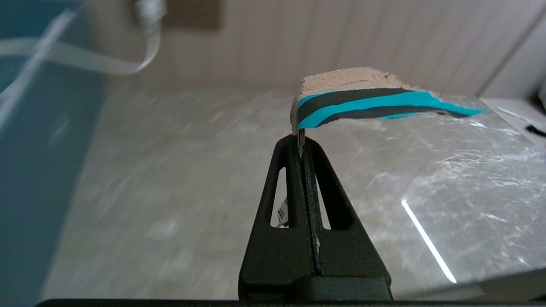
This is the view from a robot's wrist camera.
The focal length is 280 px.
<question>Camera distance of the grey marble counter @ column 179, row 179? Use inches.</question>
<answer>around 19.5 in</answer>
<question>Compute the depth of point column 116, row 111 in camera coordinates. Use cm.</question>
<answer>around 58.8 cm</answer>
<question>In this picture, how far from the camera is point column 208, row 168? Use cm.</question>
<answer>around 52.5 cm</answer>
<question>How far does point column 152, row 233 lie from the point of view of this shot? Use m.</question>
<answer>around 0.408 m</answer>
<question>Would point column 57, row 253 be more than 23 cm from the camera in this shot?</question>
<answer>yep</answer>
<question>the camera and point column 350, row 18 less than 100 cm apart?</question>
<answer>yep</answer>
